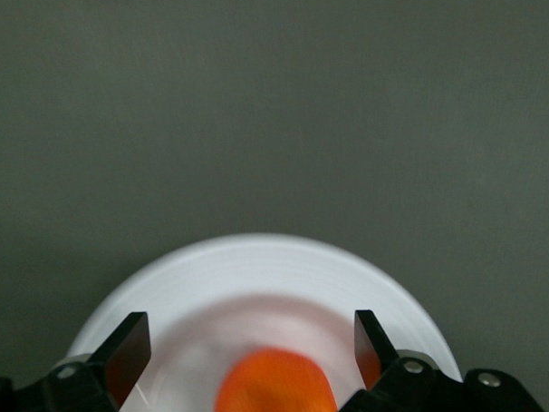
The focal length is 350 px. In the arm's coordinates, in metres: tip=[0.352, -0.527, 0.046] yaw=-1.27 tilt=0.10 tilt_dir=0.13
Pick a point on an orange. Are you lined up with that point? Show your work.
Orange: pixel (274, 384)
Where the gripper would land: (256, 309)
Offset right in the picture ≈ 0.010 m
Offset up in the picture ≈ -0.040 m
Picture right, in the arm's axes = (cos(yaw), sin(yaw)) = (cos(-1.27), sin(-1.27)) = (0.296, -0.955)
Picture up, in the arm's axes = (-sin(yaw), cos(yaw)) = (0.955, 0.296)
Move = offset right * picture right + offset up * picture up = 0.010 * (0.296, -0.955) + (-0.040) * (0.955, 0.296) = (-0.035, -0.021) m
New position = tip + move = (0.352, -0.527) + (-0.035, -0.021) = (0.317, -0.548) m
Distance to move = sqrt((-0.035)^2 + (-0.021)^2) = 0.041 m
Lined up (within 0.02 m)? 0.041 >= 0.02, so no
